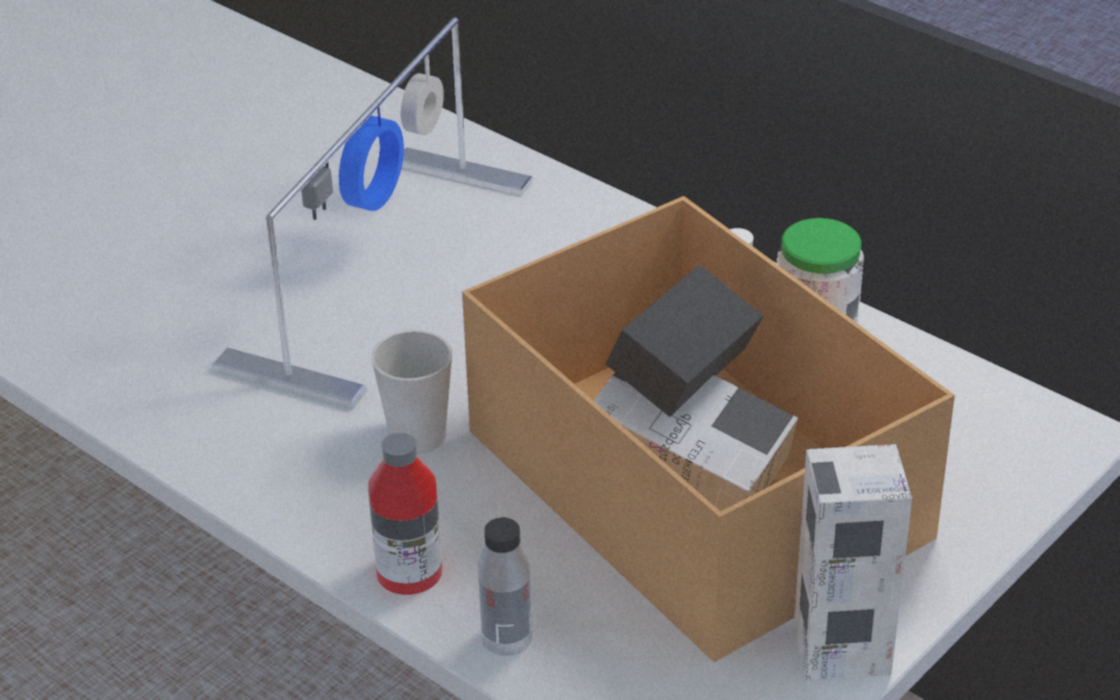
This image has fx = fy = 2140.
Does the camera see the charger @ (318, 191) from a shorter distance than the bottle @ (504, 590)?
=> no
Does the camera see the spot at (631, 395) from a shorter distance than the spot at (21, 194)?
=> yes
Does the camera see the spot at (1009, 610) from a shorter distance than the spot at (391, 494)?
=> no
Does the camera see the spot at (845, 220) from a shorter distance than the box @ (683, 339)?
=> no
